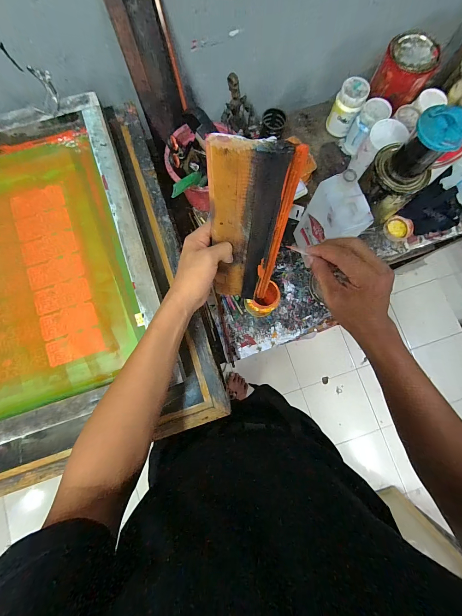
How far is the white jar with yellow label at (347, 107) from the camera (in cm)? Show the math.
Endpoints: (362, 77), (330, 134)
Actual span ≈ 15.6 cm
Span in the image = sqrt((362 - 330)^2 + (134 - 77)^2) = 65 px
Focal length ≈ 260 px
Depth = focal length * actual span / span in the image = 260 * 15.6 / 65 = 62.4 cm
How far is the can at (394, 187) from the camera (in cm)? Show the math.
Endpoints: (373, 224), (431, 171)
Actual span ≈ 16.6 cm
Span in the image = sqrt((431 - 373)^2 + (224 - 171)^2) = 79 px
Depth = focal length * actual span / span in the image = 260 * 16.6 / 79 = 54.6 cm
